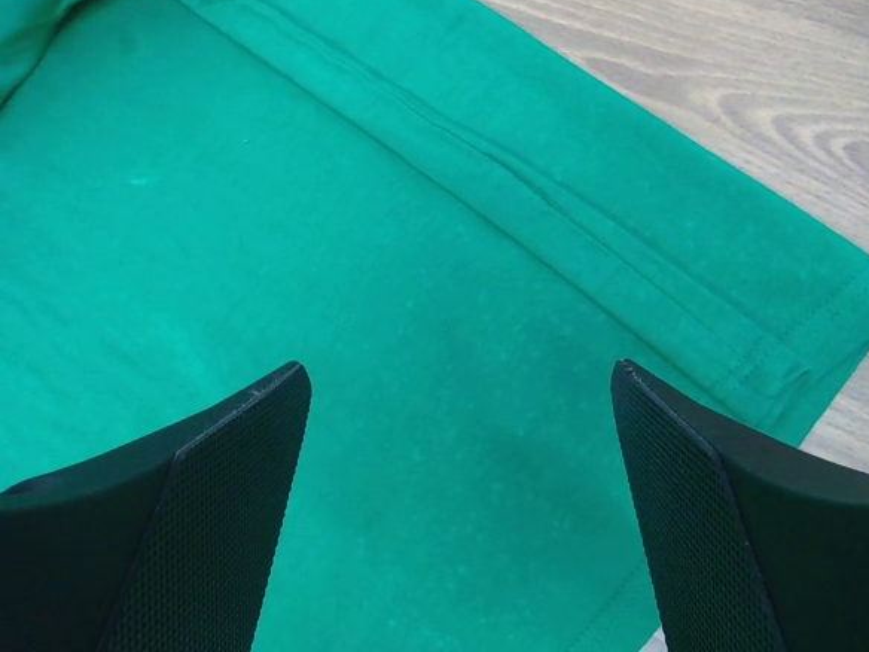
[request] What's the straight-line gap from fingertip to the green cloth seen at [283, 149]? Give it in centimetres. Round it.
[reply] 17 centimetres
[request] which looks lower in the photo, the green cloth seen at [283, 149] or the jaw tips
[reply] the jaw tips
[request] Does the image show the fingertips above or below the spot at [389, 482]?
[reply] above
